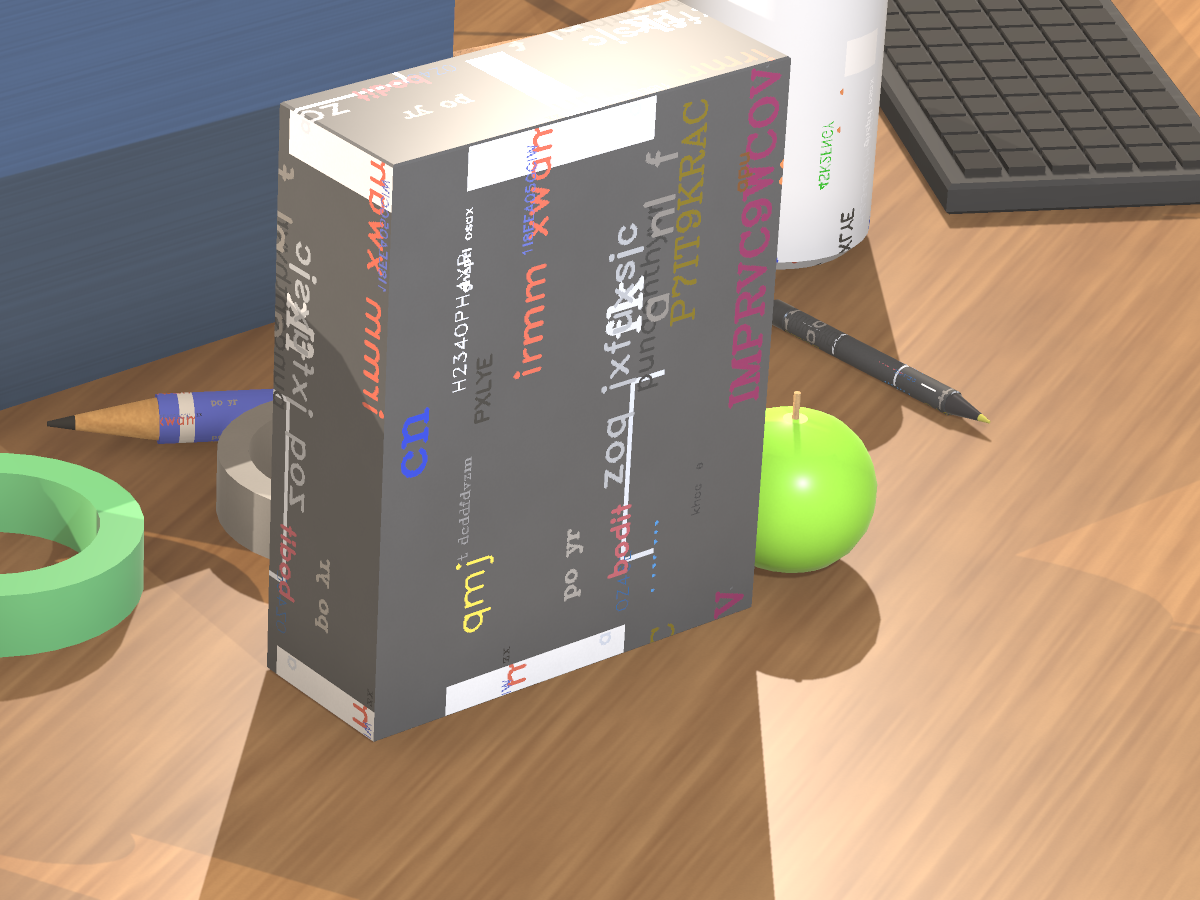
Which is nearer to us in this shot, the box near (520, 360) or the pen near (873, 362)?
box
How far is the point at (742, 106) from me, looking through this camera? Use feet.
5.6
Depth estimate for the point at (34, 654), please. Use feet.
5.7
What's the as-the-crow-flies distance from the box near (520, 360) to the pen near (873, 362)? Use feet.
1.0
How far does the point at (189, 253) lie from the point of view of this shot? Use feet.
6.4
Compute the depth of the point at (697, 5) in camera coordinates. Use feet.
6.6
